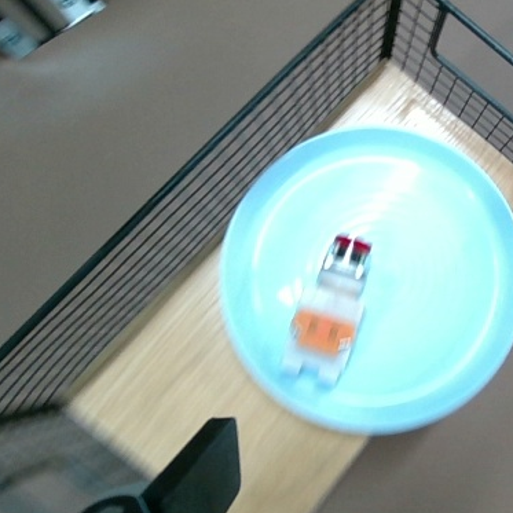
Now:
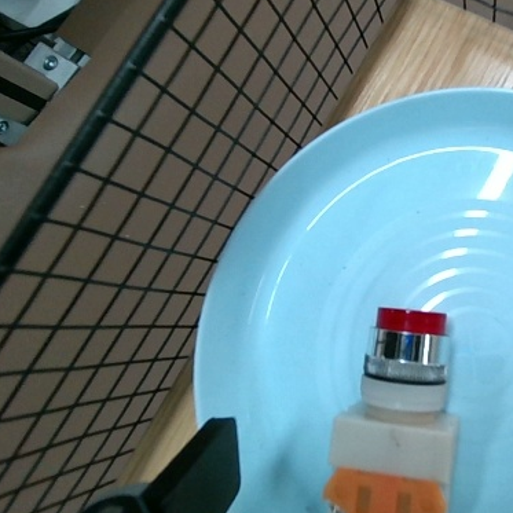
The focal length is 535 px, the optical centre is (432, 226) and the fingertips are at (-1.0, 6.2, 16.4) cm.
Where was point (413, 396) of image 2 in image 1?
[347, 282]
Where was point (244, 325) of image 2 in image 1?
[254, 227]
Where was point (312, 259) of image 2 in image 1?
[301, 199]
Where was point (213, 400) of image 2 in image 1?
[232, 264]
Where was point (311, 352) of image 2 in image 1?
[290, 251]
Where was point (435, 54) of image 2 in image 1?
[393, 102]
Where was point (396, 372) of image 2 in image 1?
[340, 269]
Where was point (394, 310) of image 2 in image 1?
[344, 238]
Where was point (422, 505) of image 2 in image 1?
[343, 335]
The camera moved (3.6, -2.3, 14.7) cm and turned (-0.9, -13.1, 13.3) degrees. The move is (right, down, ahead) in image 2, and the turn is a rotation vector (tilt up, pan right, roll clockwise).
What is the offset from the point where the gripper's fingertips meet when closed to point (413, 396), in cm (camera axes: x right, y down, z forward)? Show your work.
Match in image 1: (347, 282)
Lens distortion: small
With the camera's turn undone = (347, 282) rotated by (0.9, 13.1, -13.3) degrees = (483, 277)
Parallax in y = 277 - 396 = -119 px
Pixels from centre = 277 - 226 = 51 px
Depth = (focal length · move down - pixels from centre · move ahead) / parallax = (535 · (-2.3) - 51 · 14.7) / (-119) = (-1230.5 - 749.7) / (-119) = -1980.2 / (-119) = 16.6 cm
Right of the camera = (x - centre x) · depth / focal length = (413 - 432) · 16.6 / 535 = -0.6 cm
Down from the camera = (y - centre y) · depth / focal length = (396 - 226) · 16.6 / 535 = 5.3 cm
From the fingertips = (right, down, depth) - fingertips = (-0.6, 5.3, 16.6) - (-1.0, 6.2, 16.4) = (0.4, -0.9, 0.2) cm
Between the fingers? yes
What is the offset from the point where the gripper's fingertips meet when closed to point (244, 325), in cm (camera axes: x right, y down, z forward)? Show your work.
Match in image 1: (254, 227)
Lens distortion: small
With the camera's turn undone = (254, 227) rotated by (0.9, 13.1, -13.3) degrees = (385, 244)
Parallax in x = 385 - 244 = 141 px
Pixels from centre = 385 - 432 = -47 px
Depth = (focal length · move right - pixels from centre · move ahead) / parallax = (535 · 3.6 - (-47) · 14.7) / 141 = (1926 - (-690.9)) / 141 = 2616.9 / 141 = 18.6 cm
Right of the camera = (x - centre x) · depth / focal length = (244 - 432) · 18.6 / 535 = -6.5 cm
Down from the camera = (y - centre y) · depth / focal length = (325 - 226) · 18.6 / 535 = 3.4 cm
From the fingertips = (right, down, depth) - fingertips = (-6.5, 3.4, 18.6) - (-1.0, 6.2, 16.4) = (-5.5, -2.8, 2.2) cm
Between the fingers? no
